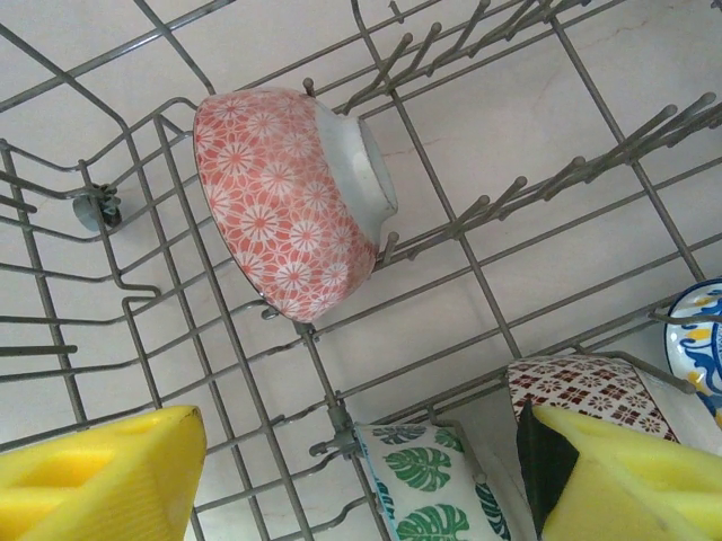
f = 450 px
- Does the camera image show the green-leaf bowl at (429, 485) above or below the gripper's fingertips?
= Below.
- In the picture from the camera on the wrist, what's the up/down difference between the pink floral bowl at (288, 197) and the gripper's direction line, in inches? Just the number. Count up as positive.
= 0.9
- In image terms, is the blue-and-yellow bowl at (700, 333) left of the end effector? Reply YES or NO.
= NO.
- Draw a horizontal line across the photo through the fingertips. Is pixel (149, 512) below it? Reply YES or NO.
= YES.
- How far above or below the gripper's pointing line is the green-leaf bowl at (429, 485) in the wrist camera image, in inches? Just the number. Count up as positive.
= -3.1
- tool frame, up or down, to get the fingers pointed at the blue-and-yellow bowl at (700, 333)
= down
